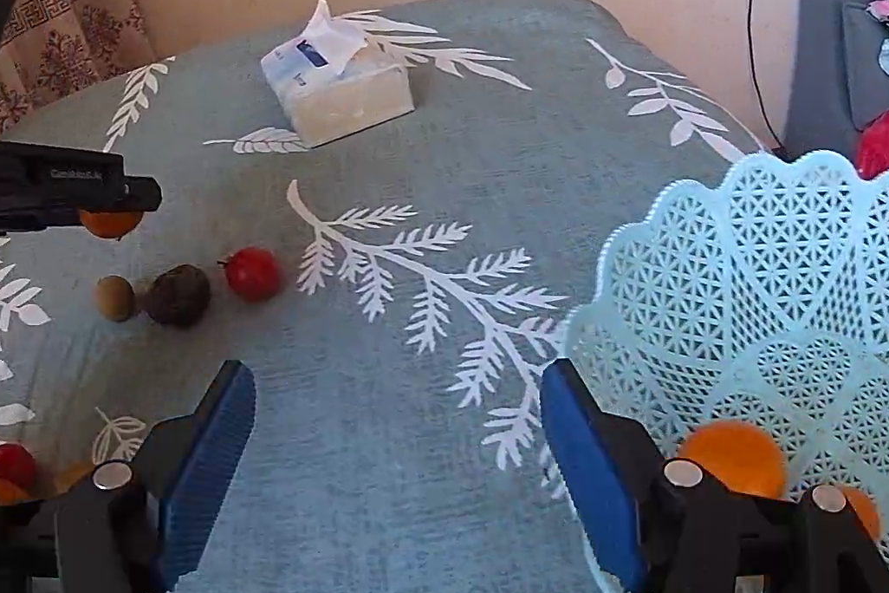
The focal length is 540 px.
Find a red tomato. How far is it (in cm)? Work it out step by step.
Position in the image: (251, 270)
Endpoints: (244, 249), (262, 300)
Apparent size = sqrt((262 - 244)^2 + (300 - 249)^2) = 54 px
Real size: about 2.9 cm
Distance = focal length * real size / apparent size = 540 * 2.9 / 54 = 29.0 cm
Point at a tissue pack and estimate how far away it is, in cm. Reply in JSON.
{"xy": [334, 79], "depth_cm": 37.6}
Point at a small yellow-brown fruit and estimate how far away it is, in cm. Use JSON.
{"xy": [117, 306], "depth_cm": 28.3}
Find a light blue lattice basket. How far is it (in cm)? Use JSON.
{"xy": [820, 306], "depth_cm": 18.2}
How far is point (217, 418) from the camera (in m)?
0.096
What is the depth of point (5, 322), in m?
0.307
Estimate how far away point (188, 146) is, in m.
0.442
